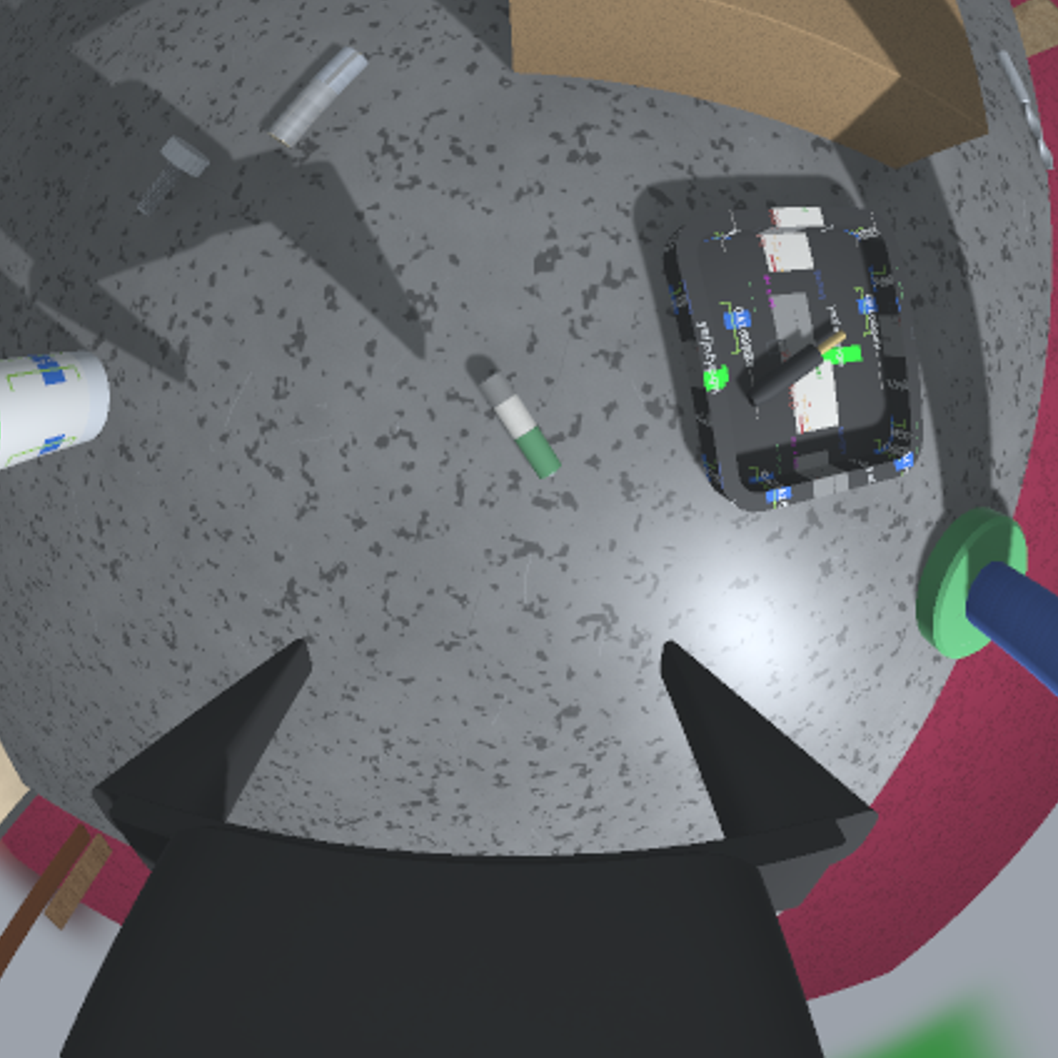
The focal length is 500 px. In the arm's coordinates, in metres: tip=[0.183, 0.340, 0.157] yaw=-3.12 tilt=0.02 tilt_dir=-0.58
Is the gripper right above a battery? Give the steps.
Battery: pixel (520, 425)
Where the gripper would land: (499, 534)
Gap right in the picture ≈ 0.009 m
Gap up in the picture ≈ 0.047 m
Picture right, in the arm's axes = (cos(yaw), sin(yaw)) = (cos(-3.12), sin(-3.12)) = (-1.000, -0.022)
Picture up, in the arm's axes = (-sin(yaw), cos(yaw)) = (0.022, -1.000)
Move = gap right · picture right + gap up · picture up = 0.009 · (-1.000, -0.022) + 0.047 · (0.022, -1.000) = (-0.008, -0.047) m
Goal = tip + move = (0.183, 0.340) + (-0.008, -0.047) = (0.175, 0.293) m
Length of the move = √((-0.008)² + (-0.047)²) = 0.048 m
Lined up (within 0.02 m)? 0.048 ≥ 0.02, so no
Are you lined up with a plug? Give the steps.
Plug: pixel (792, 370)
Where the gripper would land: (499, 534)
Gap right in the picture ≈ 0.118 m
Gap up in the picture ≈ 0.073 m
Picture right, in the arm's axes = (cos(yaw), sin(yaw)) = (cos(-3.12), sin(-3.12)) = (-1.000, -0.022)
Picture up, in the arm's axes = (-sin(yaw), cos(yaw)) = (0.022, -1.000)
Move = gap right · picture right + gap up · picture up = 0.118 · (-1.000, -0.022) + 0.073 · (0.022, -1.000) = (-0.116, -0.076) m
Goal = tip + move = (0.183, 0.340) + (-0.116, -0.076) = (0.067, 0.264) m
Length of the move = √((-0.116)² + (-0.076)²) = 0.139 m
Lined up (within 0.02 m)? 0.139 ≥ 0.02, so no
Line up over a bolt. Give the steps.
Bolt: pixel (178, 163)
Where the gripper would land: (499, 534)
Gap right in the picture ≈ -0.134 m
Gap up in the picture ≈ 0.174 m
Picture right, in the arm's axes = (cos(yaw), sin(yaw)) = (cos(-3.12), sin(-3.12)) = (-1.000, -0.022)
Picture up, in the arm's axes = (-sin(yaw), cos(yaw)) = (0.022, -1.000)
Move = gap right · picture right + gap up · picture up = -0.134 · (-1.000, -0.022) + 0.174 · (0.022, -1.000) = (0.138, -0.171) m
Goal = tip + move = (0.183, 0.340) + (0.138, -0.171) = (0.321, 0.169) m
Length of the move = √(0.138² + (-0.171)²) = 0.220 m
Already lined up (within 0.02 m)? 0.220 ≥ 0.02, so no
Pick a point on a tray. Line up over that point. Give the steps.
Tray: pixel (774, 323)
Where the gripper would land: (499, 534)
Gap right in the picture ≈ 0.113 m
Gap up in the picture ≈ 0.094 m
Picture right, in the arm's axes = (cos(yaw), sin(yaw)) = (cos(-3.12), sin(-3.12)) = (-1.000, -0.022)
Picture up, in the arm's axes = (-sin(yaw), cos(yaw)) = (0.022, -1.000)
Move = gap right · picture right + gap up · picture up = 0.113 · (-1.000, -0.022) + 0.094 · (0.022, -1.000) = (-0.111, -0.096) m
Goal = tip + move = (0.183, 0.340) + (-0.111, -0.096) = (0.072, 0.244) m
Length of the move = √((-0.111)² + (-0.096)²) = 0.147 m
Already lined up (within 0.02 m)? 0.147 ≥ 0.02, so no
